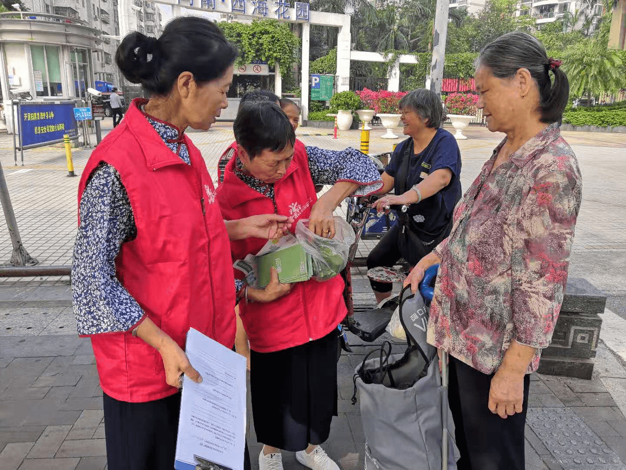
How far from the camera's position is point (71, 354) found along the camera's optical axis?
355cm

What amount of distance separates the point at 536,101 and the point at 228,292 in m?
1.17

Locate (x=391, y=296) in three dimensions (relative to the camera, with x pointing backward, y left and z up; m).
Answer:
(-4.05, -0.65, -0.51)

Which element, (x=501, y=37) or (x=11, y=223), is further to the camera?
(x=11, y=223)

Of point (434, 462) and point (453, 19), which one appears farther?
point (453, 19)

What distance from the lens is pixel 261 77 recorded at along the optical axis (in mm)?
23047

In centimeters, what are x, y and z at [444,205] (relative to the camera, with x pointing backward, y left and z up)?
(-344, -92, 21)

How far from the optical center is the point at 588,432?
2676 millimetres

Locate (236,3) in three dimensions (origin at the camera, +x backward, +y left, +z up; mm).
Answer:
(-17609, 2746, 8331)

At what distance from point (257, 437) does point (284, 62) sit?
69.5 ft

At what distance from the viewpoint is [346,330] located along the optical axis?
3650mm

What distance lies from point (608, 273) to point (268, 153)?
4.79 meters

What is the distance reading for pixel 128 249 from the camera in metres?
1.39

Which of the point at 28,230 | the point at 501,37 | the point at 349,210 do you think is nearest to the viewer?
the point at 501,37

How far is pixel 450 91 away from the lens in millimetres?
23891

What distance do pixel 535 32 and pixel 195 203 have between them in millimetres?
42941

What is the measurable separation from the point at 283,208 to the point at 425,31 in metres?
32.5

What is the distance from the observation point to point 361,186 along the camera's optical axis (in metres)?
2.10

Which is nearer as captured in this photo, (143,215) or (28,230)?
(143,215)

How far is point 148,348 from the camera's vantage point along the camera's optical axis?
1.40 meters

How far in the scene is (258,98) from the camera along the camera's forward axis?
2156 mm

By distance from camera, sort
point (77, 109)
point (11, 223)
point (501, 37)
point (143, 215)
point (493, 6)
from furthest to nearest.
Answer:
point (493, 6)
point (77, 109)
point (11, 223)
point (501, 37)
point (143, 215)

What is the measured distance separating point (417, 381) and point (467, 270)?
1.56 feet
